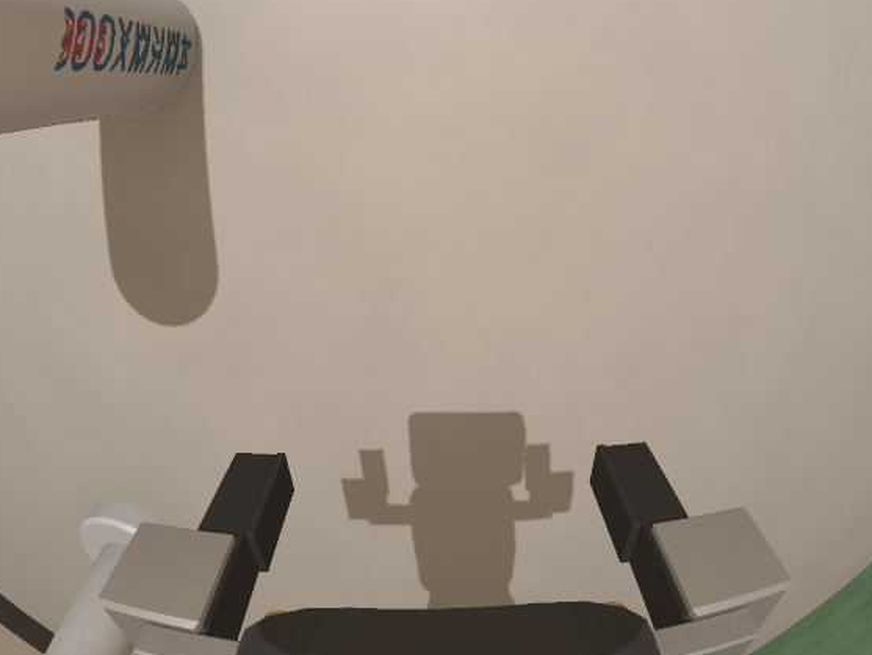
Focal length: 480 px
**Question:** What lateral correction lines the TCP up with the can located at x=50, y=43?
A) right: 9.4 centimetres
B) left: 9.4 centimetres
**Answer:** B)

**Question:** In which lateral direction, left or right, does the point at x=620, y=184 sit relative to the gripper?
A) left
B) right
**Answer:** B)

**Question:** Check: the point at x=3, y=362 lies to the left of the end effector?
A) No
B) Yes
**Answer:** B)

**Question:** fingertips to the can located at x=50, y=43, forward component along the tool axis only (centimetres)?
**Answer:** 2.0 centimetres.

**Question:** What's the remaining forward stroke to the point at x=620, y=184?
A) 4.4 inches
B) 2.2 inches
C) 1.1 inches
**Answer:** A)

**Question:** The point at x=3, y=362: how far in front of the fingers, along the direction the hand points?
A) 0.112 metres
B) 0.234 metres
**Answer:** A)

